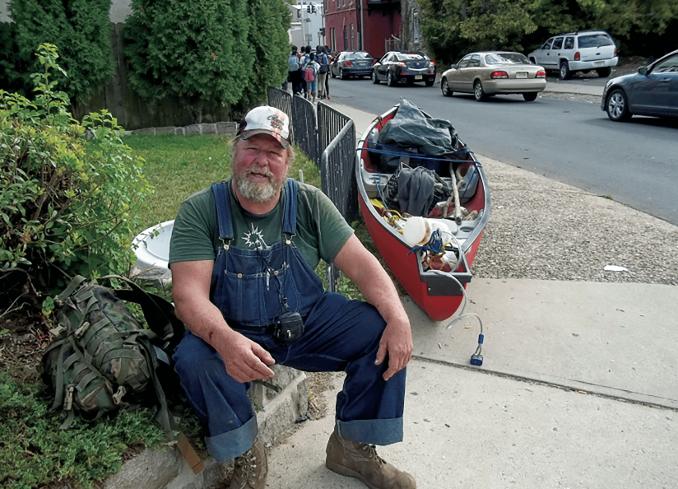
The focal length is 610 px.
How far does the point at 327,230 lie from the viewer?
2891 mm

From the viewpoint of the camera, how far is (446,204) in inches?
235

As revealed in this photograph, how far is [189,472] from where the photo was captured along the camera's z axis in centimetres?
269

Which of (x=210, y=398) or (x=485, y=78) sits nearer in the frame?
(x=210, y=398)

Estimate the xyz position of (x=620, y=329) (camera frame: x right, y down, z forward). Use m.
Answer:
(2.06, 0.62, 4.45)

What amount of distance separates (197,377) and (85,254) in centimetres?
128

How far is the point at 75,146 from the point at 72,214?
13.5 inches

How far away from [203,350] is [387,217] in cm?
320

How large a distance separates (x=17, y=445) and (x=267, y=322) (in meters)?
1.09

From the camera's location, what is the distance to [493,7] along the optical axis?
3138 centimetres

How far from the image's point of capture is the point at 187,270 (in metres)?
2.64

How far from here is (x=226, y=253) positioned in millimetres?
2711

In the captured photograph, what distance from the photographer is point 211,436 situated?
8.26 feet

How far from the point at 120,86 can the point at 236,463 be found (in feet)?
37.3

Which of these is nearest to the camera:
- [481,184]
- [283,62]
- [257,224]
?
[257,224]

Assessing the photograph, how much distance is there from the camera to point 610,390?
3.67 metres

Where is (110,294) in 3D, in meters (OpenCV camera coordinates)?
(-1.07, 0.23, 2.84)

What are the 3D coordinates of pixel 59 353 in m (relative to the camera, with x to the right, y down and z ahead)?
(-1.19, 0.46, 2.56)

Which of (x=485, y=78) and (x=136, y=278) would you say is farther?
(x=485, y=78)

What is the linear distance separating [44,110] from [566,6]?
30040 millimetres

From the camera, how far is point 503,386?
3.74 meters

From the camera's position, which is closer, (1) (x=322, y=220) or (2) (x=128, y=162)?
(1) (x=322, y=220)

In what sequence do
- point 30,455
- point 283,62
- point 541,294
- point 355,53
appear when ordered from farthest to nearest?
point 355,53 > point 283,62 > point 541,294 > point 30,455
